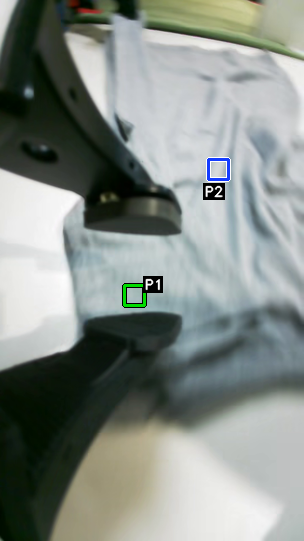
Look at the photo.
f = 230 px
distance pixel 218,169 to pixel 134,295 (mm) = 202
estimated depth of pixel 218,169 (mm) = 292
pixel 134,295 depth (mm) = 199
